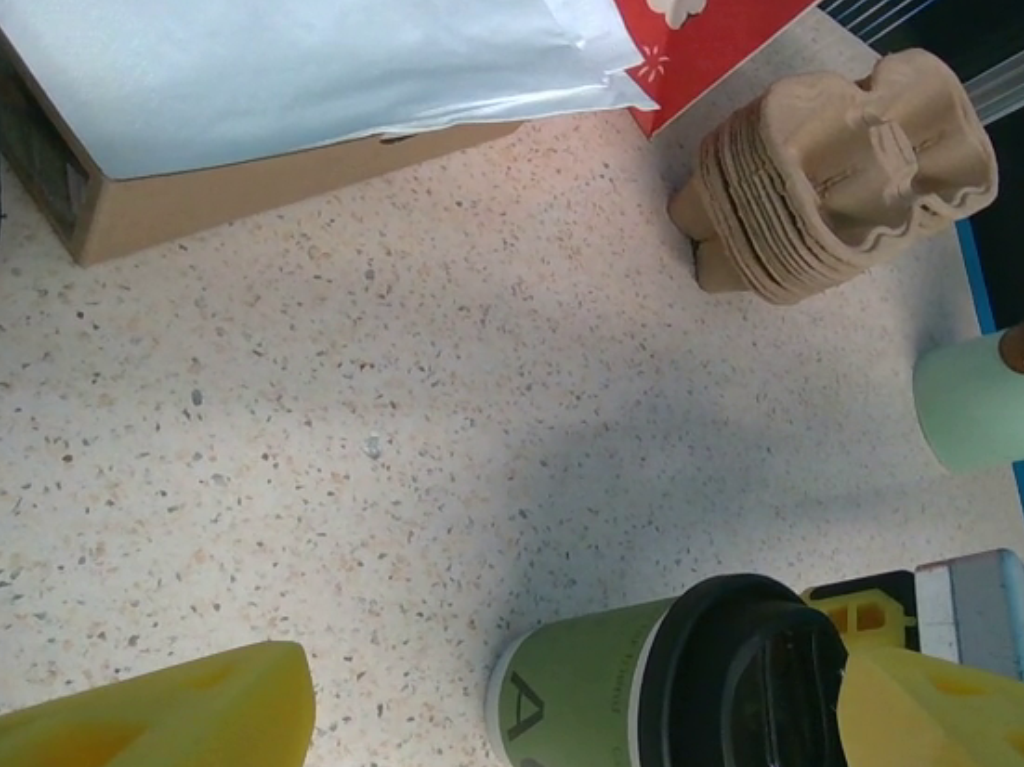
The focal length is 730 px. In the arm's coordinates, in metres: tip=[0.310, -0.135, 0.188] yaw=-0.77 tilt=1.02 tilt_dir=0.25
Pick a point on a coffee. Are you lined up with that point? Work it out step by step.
Coffee: pixel (603, 723)
Going straight down, the gripper lands at: (205, 670)
Gap right in the picture ≈ 0.092 m
Gap up in the picture ≈ -0.014 m
Picture right, in the arm's axes = (cos(yaw), sin(yaw)) = (cos(-0.77), sin(-0.77)) = (0.718, -0.696)
Picture up, in the arm's axes = (-sin(yaw), cos(yaw)) = (0.696, 0.718)
Move = gap right × picture right + gap up × picture up = 0.092 × (0.718, -0.696) + (-0.014) × (0.696, 0.718) = (0.056, -0.074) m
Goal = tip + move = (0.310, -0.135) + (0.056, -0.074) = (0.366, -0.209) m
Length of the move = √(0.056² + (-0.074)²) = 0.093 m
Lined up (within 0.02 m)? 0.093 ≥ 0.02, so no
